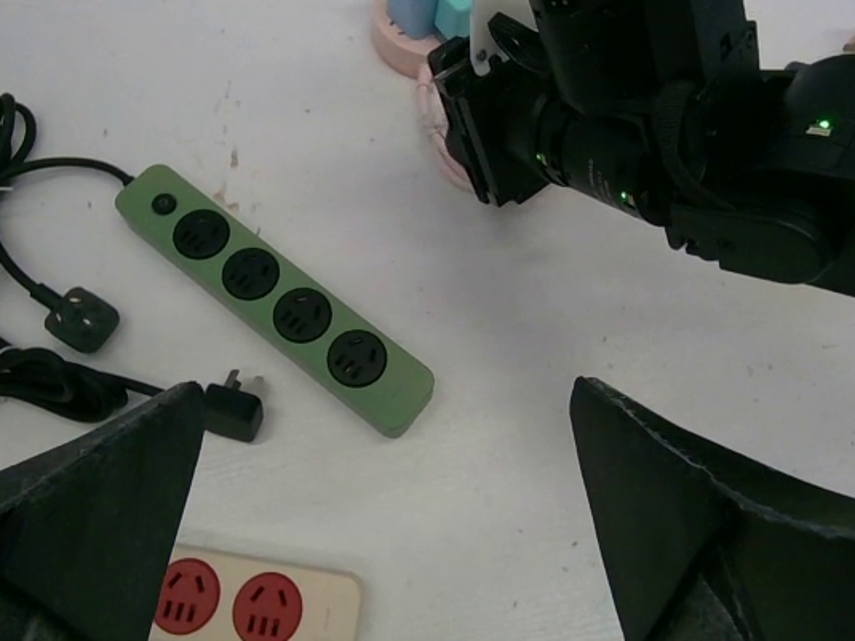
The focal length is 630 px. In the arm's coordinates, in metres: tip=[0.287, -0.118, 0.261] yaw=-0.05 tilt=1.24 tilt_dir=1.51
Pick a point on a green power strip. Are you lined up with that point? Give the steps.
Green power strip: at (278, 318)
Spot straight below the gripper: (393, 486)
Gap right in the picture ≈ -0.072 m
Gap up in the picture ≈ 0.097 m
Picture right, in the arm's axes = (cos(yaw), sin(yaw)) = (cos(-0.05), sin(-0.05)) = (0.999, -0.050)
Picture up, in the arm's axes = (-sin(yaw), cos(yaw)) = (0.050, 0.999)
Move = gap right * picture right + gap up * picture up = -0.072 * (0.999, -0.050) + 0.097 * (0.050, 0.999) = (-0.067, 0.101) m
New position = tip + move = (0.287, -0.118) + (-0.067, 0.101) = (0.220, -0.017) m
Distance to move = sqrt((-0.067)^2 + 0.101^2) = 0.121 m
Lined up (within 0.02 m)? 0.121 >= 0.02, so no
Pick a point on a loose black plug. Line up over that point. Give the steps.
Loose black plug: at (232, 408)
Spot straight below the gripper: (393, 486)
Gap right in the picture ≈ -0.094 m
Gap up in the picture ≈ 0.041 m
Picture right, in the arm's axes = (cos(yaw), sin(yaw)) = (cos(-0.05), sin(-0.05)) = (0.999, -0.050)
Picture up, in the arm's axes = (-sin(yaw), cos(yaw)) = (0.050, 0.999)
Move = gap right * picture right + gap up * picture up = -0.094 * (0.999, -0.050) + 0.041 * (0.050, 0.999) = (-0.092, 0.046) m
New position = tip + move = (0.287, -0.118) + (-0.092, 0.046) = (0.195, -0.072) m
Distance to move = sqrt((-0.092)^2 + 0.046^2) = 0.103 m
Lined up before moving (within 0.02 m)? 0.103 >= 0.02, so no
